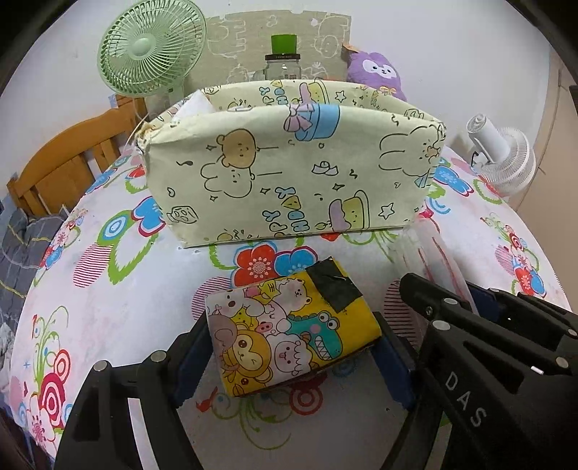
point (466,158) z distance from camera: 0.632 meters
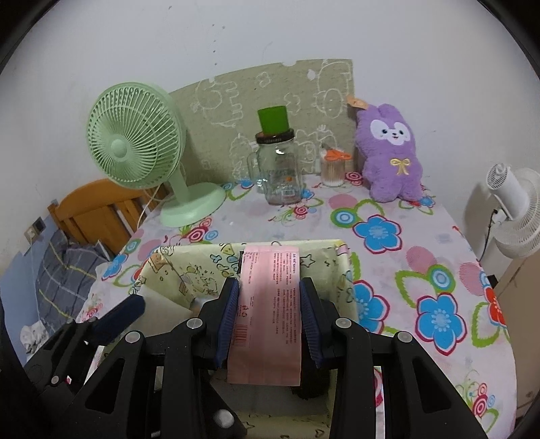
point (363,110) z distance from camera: 0.355 meters
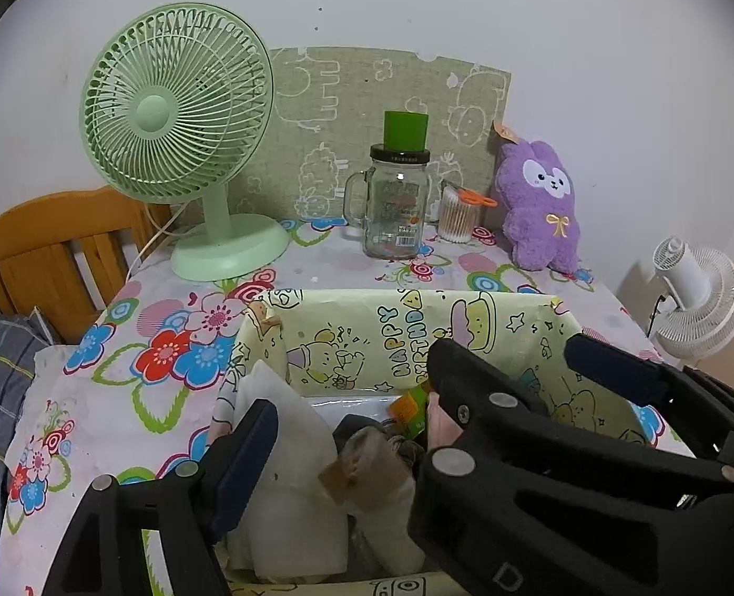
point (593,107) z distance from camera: 0.403 meters
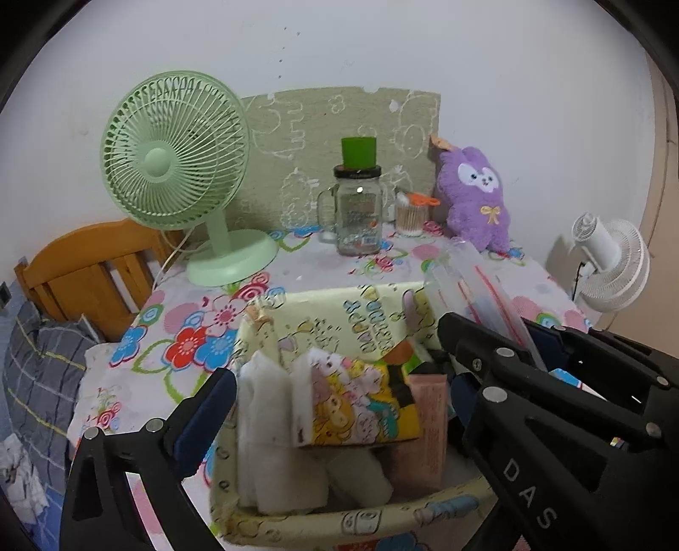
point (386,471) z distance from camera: 0.152 meters
